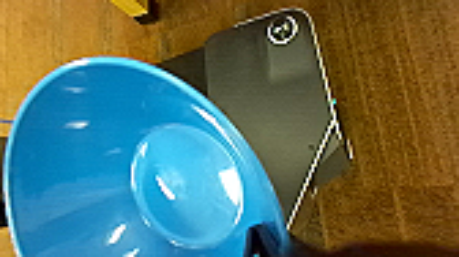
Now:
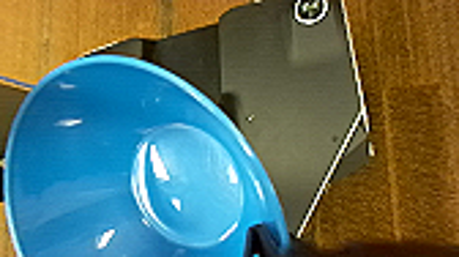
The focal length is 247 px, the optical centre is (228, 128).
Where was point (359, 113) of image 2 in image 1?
[331, 121]
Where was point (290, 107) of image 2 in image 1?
[270, 121]
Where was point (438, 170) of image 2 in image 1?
[425, 167]
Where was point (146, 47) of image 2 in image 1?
hidden
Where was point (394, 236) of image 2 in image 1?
[388, 233]
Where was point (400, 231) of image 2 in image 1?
[393, 227]
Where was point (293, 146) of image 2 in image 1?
[274, 155]
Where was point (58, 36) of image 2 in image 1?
hidden
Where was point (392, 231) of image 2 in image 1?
[386, 228]
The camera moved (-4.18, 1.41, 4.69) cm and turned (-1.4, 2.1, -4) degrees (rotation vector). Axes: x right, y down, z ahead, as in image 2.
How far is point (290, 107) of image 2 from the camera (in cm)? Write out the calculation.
Match in image 1: (270, 121)
Lens distortion: small
Without the rotation = (270, 121) rotated by (1.4, -2.1, 4) degrees = (261, 118)
Shift in x = 261 - 290 = -29 px
Pixels from centre = 261 - 228 = 33 px
Depth = (focal length · move right - pixels from centre · move ahead) / shift = (247 · (-4.18) - 33 · 4.69) / (-29) = (-1032.46 - 154.77) / (-29) = -1187.23 / (-29) = 40.9 cm
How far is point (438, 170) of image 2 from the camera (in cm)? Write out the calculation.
Match in image 1: (425, 167)
Lens distortion: small
Without the rotation = (425, 167) rotated by (1.4, -2.1, 4) degrees = (407, 173)
Shift in x = 407 - 438 = -31 px
Pixels from centre = 407 - 228 = 179 px
Depth = (focal length · move right - pixels from centre · move ahead) / shift = (247 · (-4.18) - 179 · 4.69) / (-31) = (-1032.46 - 839.51) / (-31) = -1871.97 / (-31) = 60.4 cm
